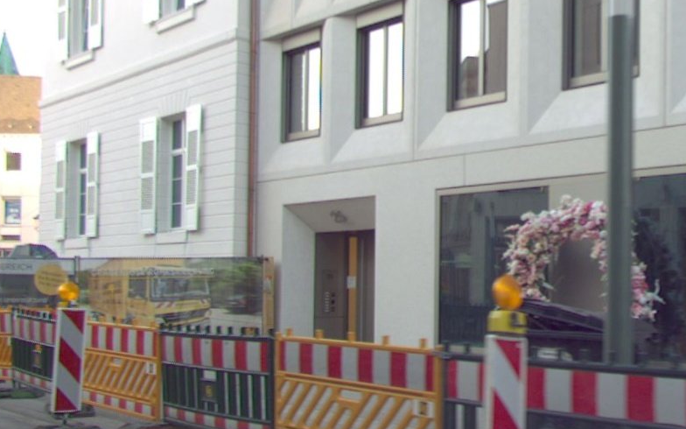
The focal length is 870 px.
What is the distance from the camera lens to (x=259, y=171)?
1949 centimetres

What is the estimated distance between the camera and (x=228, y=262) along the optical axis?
18580mm

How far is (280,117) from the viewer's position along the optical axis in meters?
19.4

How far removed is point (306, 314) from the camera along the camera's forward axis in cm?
1859

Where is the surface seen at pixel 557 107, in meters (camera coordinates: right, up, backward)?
(3.23, 1.58, -12.91)

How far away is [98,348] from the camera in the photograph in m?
10.1

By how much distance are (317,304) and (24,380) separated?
7320 millimetres

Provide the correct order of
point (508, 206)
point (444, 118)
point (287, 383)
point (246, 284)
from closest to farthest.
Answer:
1. point (287, 383)
2. point (444, 118)
3. point (246, 284)
4. point (508, 206)

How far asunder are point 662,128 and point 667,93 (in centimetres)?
45

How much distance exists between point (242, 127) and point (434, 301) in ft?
22.3

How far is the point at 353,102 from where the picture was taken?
56.7 ft

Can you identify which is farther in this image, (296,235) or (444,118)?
(296,235)

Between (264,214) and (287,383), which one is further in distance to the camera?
(264,214)

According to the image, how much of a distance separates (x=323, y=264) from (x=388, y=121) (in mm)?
3764

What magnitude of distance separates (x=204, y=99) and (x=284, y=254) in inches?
165

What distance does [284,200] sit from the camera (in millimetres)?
18628

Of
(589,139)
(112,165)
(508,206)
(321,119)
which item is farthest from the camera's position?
(508,206)

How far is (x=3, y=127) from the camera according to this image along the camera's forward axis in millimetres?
72145

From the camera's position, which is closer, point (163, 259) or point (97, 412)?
point (97, 412)

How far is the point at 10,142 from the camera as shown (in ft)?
230

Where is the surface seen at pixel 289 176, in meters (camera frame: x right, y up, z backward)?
(-1.03, 0.74, -18.49)

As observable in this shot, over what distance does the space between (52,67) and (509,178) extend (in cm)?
1871

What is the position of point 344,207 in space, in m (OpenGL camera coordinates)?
(0.07, 0.12, -17.20)
